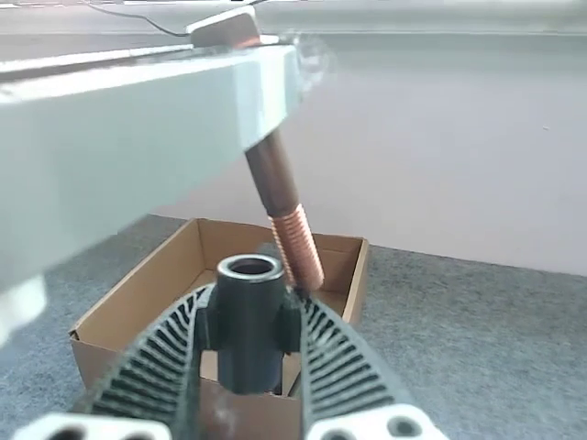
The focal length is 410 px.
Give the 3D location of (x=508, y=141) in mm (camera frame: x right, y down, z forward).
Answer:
(206, -78, 411)

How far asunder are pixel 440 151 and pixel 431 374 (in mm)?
227

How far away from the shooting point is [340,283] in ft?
1.413

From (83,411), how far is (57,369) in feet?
1.113

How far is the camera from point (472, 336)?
1.215ft

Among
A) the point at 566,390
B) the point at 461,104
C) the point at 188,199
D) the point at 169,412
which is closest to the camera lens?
the point at 169,412

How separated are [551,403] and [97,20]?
0.606 m

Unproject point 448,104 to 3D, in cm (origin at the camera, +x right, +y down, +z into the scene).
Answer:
(14.7, -11.5, 41.4)

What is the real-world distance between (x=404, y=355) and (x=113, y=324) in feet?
0.802

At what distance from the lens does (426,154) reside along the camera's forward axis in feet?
1.461

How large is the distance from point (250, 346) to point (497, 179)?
15.50 inches

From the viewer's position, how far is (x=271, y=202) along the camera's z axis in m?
0.100

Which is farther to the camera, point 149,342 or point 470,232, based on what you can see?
point 470,232

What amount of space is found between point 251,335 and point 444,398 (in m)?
0.258

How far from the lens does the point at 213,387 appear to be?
26.3cm

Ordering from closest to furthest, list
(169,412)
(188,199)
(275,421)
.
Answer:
(169,412) < (275,421) < (188,199)

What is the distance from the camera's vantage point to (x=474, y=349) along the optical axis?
356 mm

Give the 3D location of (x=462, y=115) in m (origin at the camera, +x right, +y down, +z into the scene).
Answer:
(0.161, -0.105, 0.414)

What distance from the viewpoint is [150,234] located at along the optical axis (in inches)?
22.90

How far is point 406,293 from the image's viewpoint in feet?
1.418

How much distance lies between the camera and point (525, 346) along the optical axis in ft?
1.170

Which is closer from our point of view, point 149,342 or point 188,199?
point 149,342

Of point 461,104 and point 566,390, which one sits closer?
point 566,390
